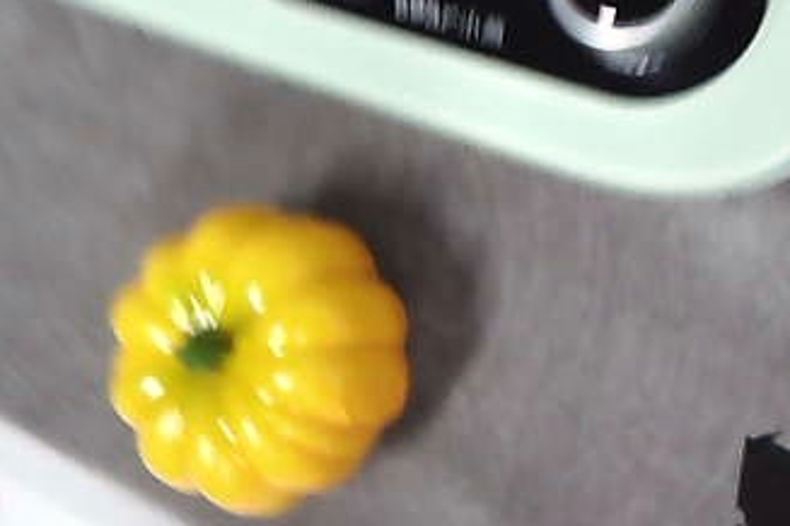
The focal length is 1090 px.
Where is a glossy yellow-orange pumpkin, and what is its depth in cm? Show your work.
Position in the image: (262, 367)
Edge pixels: (184, 237), (334, 484)
Apparent span = √((334 − 184)² + (484 − 237)²) = 289 px
Actual span ≈ 7.7 cm
Distance = focal length × actual span ÷ apparent span = 1090 × 7.7 ÷ 289 = 29.0 cm
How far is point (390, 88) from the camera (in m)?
0.262
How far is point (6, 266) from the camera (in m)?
0.378
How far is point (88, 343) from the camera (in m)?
0.361
